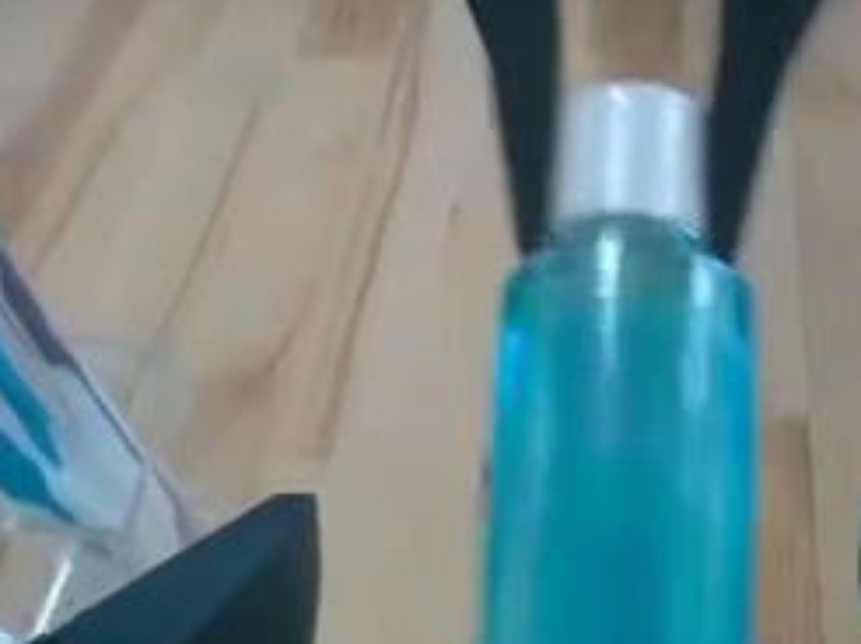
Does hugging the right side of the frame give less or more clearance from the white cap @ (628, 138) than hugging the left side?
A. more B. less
B
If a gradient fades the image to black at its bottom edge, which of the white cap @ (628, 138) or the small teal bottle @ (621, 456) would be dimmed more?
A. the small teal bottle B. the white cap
A
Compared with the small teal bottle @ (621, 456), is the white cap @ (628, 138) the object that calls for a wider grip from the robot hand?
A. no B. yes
A
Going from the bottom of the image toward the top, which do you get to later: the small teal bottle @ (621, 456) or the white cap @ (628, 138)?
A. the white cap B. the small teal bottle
A
